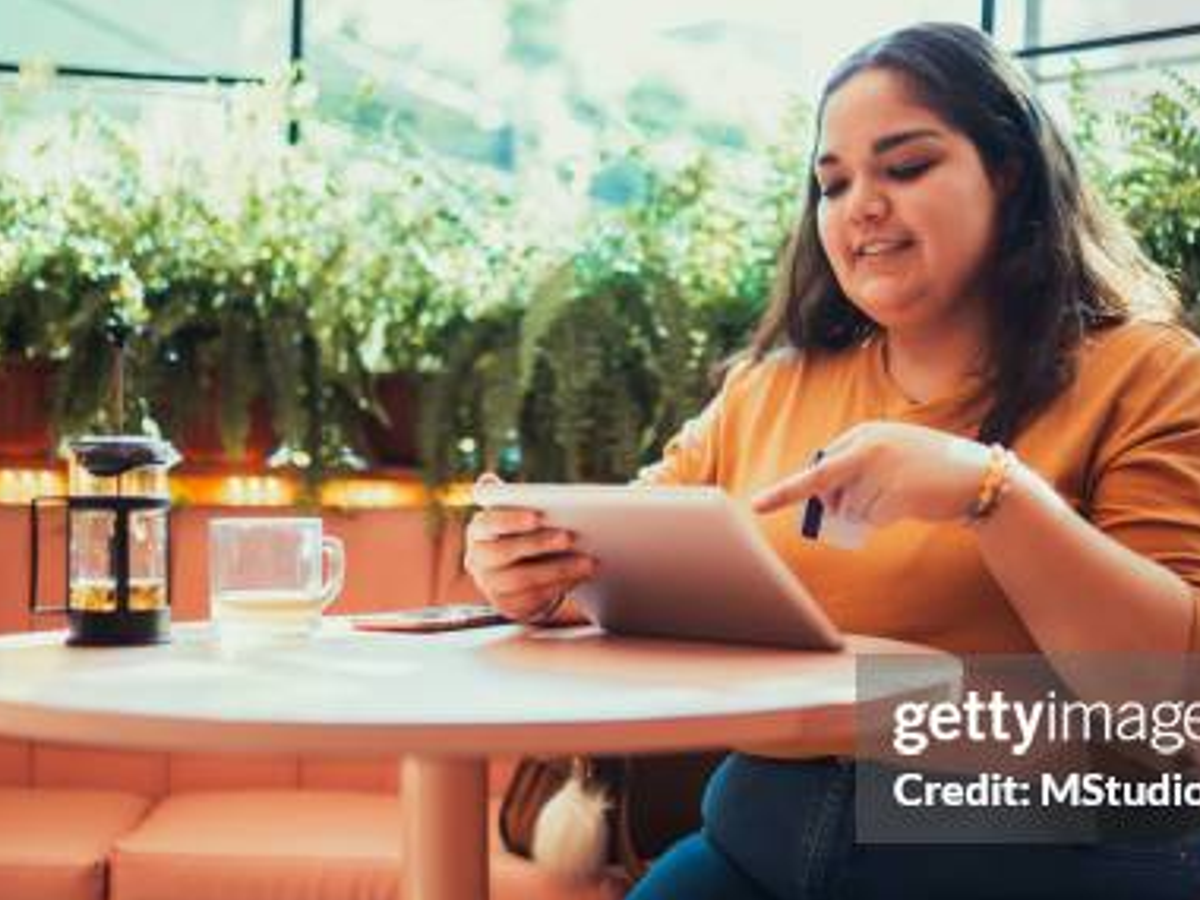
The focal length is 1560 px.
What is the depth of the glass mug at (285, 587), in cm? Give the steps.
Edge pixels: (207, 578), (346, 578)
Actual size ≈ 13.3 cm
Size in the image = 346 - 207 = 139 px
Distance = focal length · actual size / size in the image = 1560 · 13.3 / 139 = 149.3 cm
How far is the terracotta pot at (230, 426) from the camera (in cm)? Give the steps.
Edge pixels: (173, 431), (275, 431)
Actual size ≈ 18.7 cm
Size in the image = 275 - 173 = 102 px
Distance = focal length · actual size / size in the image = 1560 · 18.7 / 102 = 286.0 cm
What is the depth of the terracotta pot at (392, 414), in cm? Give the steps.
Edge pixels: (396, 371), (394, 468)
Actual size ≈ 18.2 cm
Size in the image = √((396 - 394)² + (468 - 371)²) = 97 px
Distance = focal length · actual size / size in the image = 1560 · 18.2 / 97 = 292.7 cm
